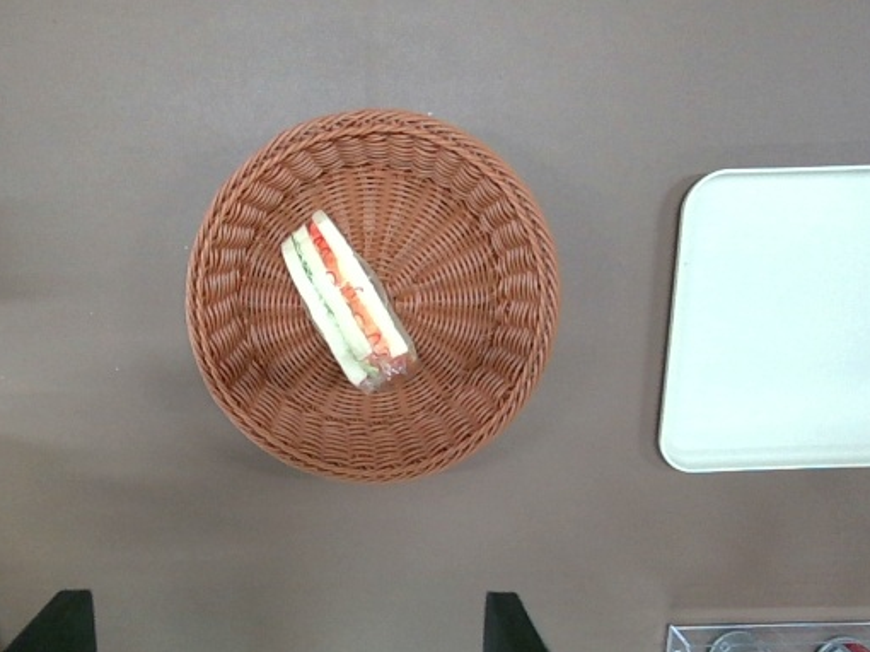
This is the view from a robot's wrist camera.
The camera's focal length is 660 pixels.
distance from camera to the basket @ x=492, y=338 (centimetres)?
56.6 cm
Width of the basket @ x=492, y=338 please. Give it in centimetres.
29.0 cm
